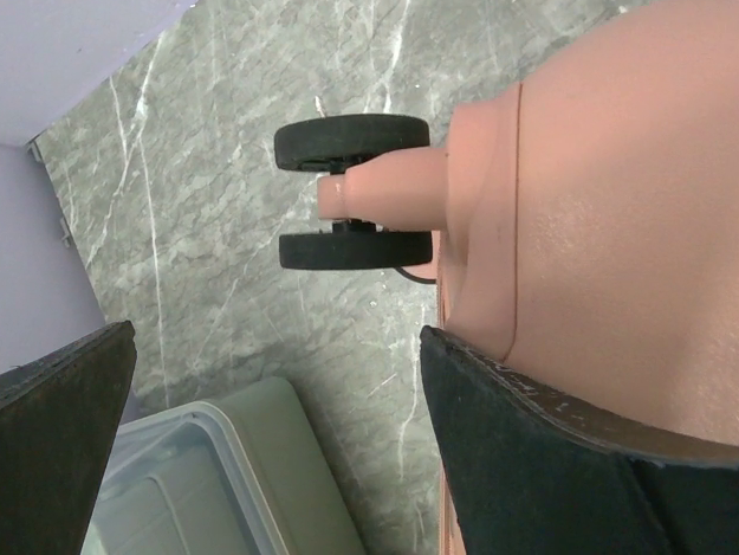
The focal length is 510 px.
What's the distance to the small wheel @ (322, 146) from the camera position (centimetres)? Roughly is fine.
Somewhere near 16 centimetres.
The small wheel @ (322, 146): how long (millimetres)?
It measures roughly 49 millimetres.
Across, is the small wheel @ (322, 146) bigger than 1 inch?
no
